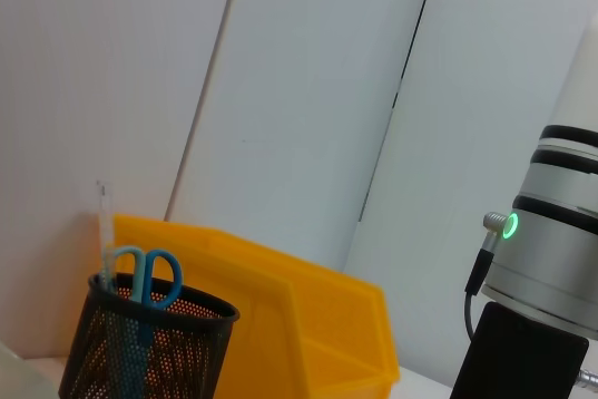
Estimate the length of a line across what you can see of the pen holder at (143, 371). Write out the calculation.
Physical span ≈ 7.5 cm
Edge pixels: (69, 359), (211, 397)
Span in the image = √((211 − 69)² + (397 − 359)²) = 147 px
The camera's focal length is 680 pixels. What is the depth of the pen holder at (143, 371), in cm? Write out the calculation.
Distance from the camera = focal length × physical span / span in the image = 680 × 7.5 / 147 = 34.7 cm
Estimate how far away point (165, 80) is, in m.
0.554
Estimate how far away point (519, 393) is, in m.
0.337
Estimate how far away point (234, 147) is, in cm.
65.3
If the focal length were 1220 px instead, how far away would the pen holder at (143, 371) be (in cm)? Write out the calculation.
Distance from the camera = focal length × physical span / span in the image = 1220 × 7.5 / 147 = 62.2 cm
